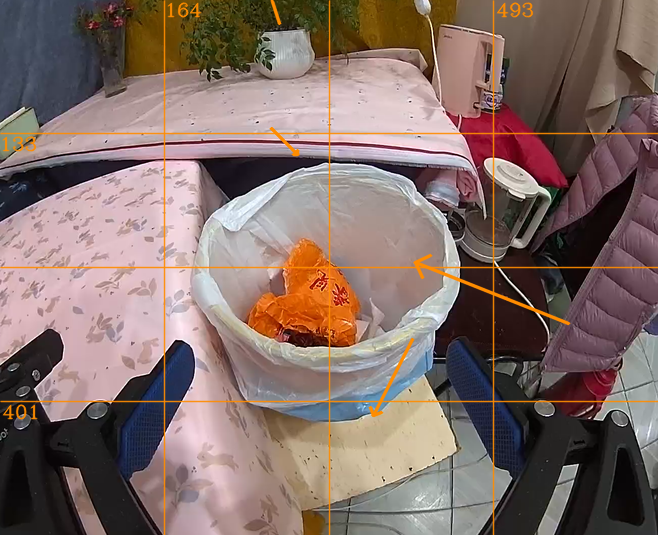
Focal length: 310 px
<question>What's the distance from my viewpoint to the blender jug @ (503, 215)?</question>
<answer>0.632m</answer>
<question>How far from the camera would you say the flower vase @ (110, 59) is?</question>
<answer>0.786m</answer>
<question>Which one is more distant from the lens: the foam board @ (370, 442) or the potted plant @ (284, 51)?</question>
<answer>the potted plant</answer>
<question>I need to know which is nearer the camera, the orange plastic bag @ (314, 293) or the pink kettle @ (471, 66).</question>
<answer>the orange plastic bag</answer>
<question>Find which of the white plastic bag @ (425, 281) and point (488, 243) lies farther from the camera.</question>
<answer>point (488, 243)</answer>
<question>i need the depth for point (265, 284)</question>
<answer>0.404m</answer>
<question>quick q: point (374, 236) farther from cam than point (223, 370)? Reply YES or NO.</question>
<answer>YES</answer>
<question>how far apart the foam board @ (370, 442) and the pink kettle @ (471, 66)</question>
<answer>0.824m</answer>
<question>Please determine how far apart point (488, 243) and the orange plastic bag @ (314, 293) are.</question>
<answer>0.464m</answer>
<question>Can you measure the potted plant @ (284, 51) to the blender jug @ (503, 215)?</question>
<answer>0.667m</answer>
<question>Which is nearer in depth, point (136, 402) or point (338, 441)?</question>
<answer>point (136, 402)</answer>
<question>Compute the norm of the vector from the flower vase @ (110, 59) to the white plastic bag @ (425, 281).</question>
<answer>1.336m</answer>
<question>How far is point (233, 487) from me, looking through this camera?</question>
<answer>0.159m</answer>
